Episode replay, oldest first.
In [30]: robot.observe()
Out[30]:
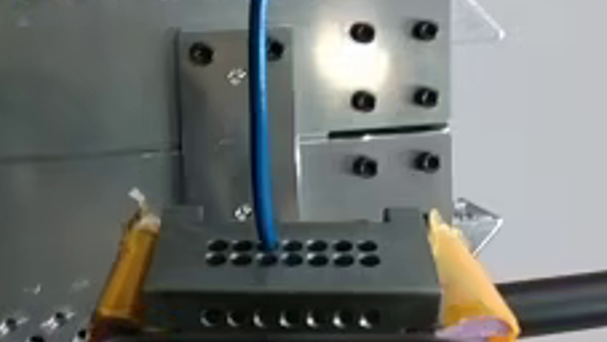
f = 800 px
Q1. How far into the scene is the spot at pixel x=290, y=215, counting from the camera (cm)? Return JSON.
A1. {"estimate_cm": 35.9}

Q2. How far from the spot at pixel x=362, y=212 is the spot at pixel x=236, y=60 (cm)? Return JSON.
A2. {"estimate_cm": 9.2}

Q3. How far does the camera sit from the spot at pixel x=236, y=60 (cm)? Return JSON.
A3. {"estimate_cm": 34.0}

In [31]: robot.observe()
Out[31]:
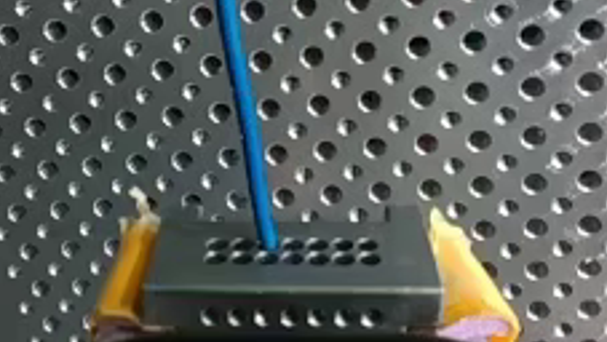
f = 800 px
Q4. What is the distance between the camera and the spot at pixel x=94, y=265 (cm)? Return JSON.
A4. {"estimate_cm": 36.6}

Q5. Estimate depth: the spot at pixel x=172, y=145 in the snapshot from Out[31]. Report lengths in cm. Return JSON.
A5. {"estimate_cm": 33.0}

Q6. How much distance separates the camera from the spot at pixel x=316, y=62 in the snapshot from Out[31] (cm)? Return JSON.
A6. {"estimate_cm": 31.0}

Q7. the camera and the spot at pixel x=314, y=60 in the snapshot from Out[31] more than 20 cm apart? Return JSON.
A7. {"estimate": true}

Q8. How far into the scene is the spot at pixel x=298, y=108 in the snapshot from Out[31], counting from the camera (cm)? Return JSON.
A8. {"estimate_cm": 31.6}

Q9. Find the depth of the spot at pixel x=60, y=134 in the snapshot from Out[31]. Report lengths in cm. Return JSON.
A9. {"estimate_cm": 33.4}

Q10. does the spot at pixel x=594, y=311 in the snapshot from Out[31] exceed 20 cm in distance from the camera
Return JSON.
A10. {"estimate": true}

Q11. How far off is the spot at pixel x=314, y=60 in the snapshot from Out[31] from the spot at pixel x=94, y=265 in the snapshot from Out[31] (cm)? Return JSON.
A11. {"estimate_cm": 14.2}

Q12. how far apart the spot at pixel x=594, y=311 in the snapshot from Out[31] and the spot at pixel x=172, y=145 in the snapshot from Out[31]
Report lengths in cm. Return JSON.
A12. {"estimate_cm": 19.1}

